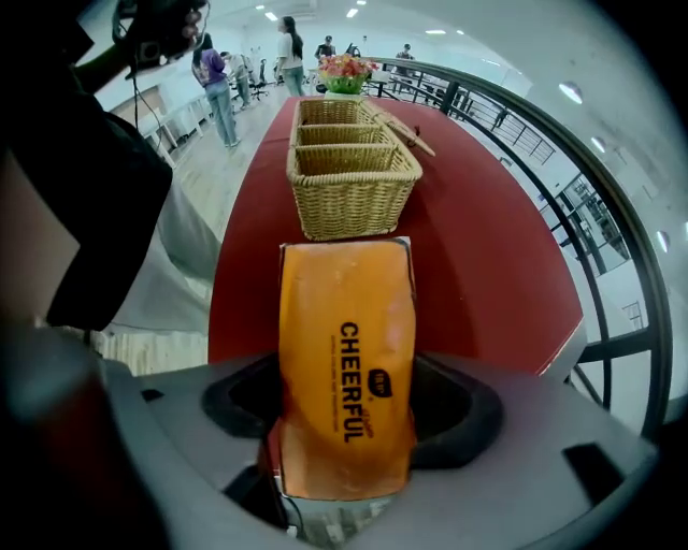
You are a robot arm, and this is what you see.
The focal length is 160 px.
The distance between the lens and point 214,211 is 118.4 centimetres.
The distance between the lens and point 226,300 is 18.4 centimetres.
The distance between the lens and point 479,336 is 17.9 centimetres.
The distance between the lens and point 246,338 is 16.9 centimetres.
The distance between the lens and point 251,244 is 21.6 centimetres.
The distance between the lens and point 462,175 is 32.8 centimetres.
